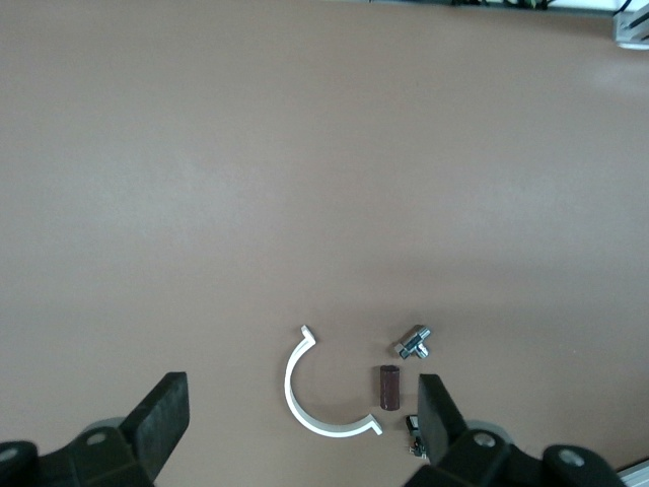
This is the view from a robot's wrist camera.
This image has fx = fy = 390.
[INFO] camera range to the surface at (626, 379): 0.631 metres
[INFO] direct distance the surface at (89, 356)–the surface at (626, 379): 0.843 metres
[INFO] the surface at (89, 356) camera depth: 0.584 metres
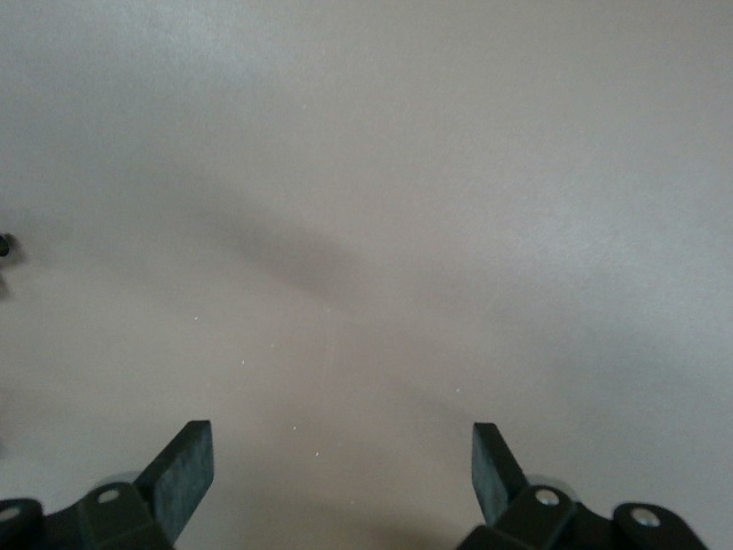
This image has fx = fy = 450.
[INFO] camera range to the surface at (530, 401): 0.302 metres
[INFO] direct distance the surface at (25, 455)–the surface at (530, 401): 0.365 metres
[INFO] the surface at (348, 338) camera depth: 0.294 metres
